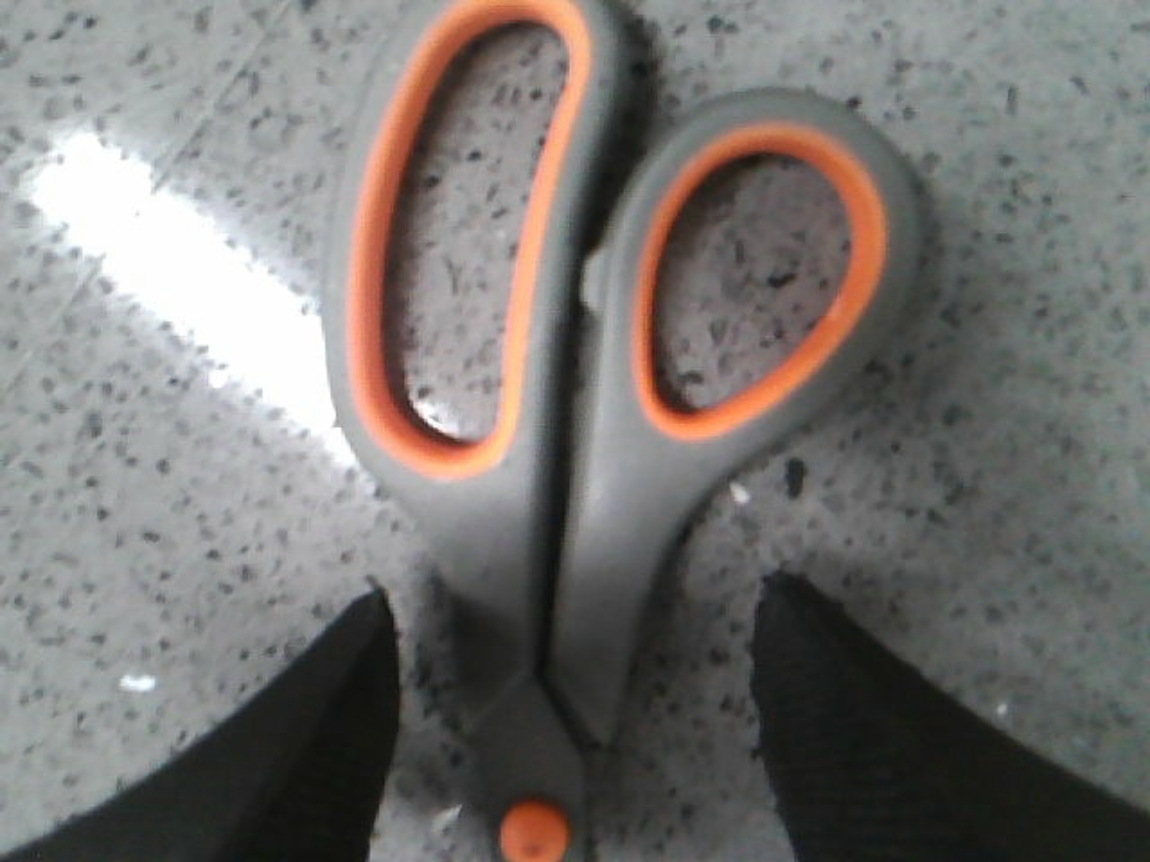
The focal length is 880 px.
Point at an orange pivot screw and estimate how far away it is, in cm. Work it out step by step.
Location: (536, 835)
Endpoints: (500, 830), (570, 830)
Size in pixels = 570 - 500 = 70 px
True size ≈ 1.0 cm
Depth = focal length × true size / size in pixels = 880 × 1.0 / 70 = 12.6 cm
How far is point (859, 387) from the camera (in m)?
0.128
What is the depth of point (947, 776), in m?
0.070
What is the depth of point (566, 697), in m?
0.126
